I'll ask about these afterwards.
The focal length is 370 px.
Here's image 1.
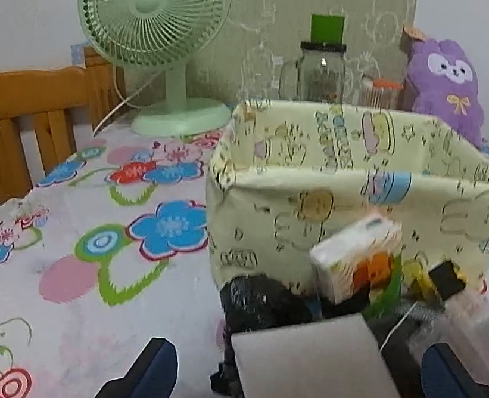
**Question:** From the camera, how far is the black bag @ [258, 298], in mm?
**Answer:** The black bag @ [258, 298] appears at a camera distance of 179 mm.

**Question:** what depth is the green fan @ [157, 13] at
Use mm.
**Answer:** From the viewpoint of this photo, the green fan @ [157, 13] is 432 mm away.

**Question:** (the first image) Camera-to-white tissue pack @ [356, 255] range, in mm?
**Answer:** The white tissue pack @ [356, 255] lies at roughly 177 mm from the camera.

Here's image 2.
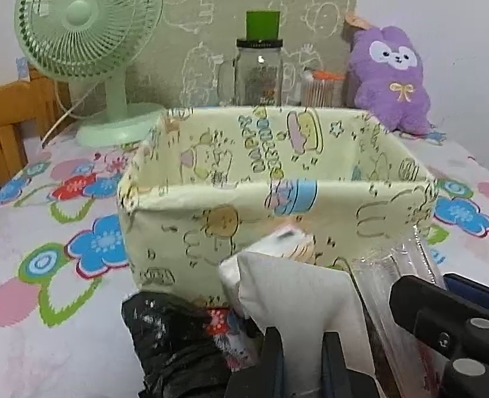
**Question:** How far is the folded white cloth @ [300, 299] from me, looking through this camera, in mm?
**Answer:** The folded white cloth @ [300, 299] lies at roughly 119 mm from the camera.

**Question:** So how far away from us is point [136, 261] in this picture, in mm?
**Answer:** The depth at point [136, 261] is 222 mm.

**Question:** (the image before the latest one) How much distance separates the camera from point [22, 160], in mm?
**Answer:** The distance from the camera to point [22, 160] comes out to 797 mm.

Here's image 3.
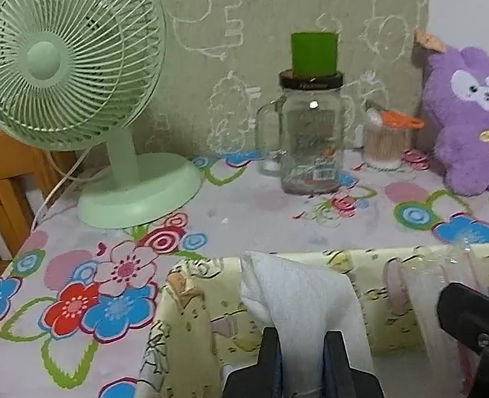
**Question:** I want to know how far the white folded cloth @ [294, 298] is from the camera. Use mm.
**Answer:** Measured from the camera, the white folded cloth @ [294, 298] is 116 mm away.

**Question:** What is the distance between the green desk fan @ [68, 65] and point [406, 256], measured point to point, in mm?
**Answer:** In the real scene, the green desk fan @ [68, 65] and point [406, 256] are separated by 307 mm, point to point.

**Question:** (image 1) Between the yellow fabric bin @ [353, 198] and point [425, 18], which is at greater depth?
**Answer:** For the yellow fabric bin @ [353, 198] versus point [425, 18], the deeper object is point [425, 18].

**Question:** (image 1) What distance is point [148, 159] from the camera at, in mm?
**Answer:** From the lens, point [148, 159] is about 483 mm away.

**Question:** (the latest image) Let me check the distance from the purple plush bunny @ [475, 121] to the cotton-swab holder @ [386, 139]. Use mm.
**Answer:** The Euclidean distance from the purple plush bunny @ [475, 121] to the cotton-swab holder @ [386, 139] measures 123 mm.

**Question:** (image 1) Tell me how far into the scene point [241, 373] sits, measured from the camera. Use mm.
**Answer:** Point [241, 373] sits 139 mm from the camera.

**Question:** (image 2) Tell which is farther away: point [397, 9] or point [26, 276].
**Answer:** Of point [397, 9] and point [26, 276], the more distant from the viewpoint is point [397, 9].

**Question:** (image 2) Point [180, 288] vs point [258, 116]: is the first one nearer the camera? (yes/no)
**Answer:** yes

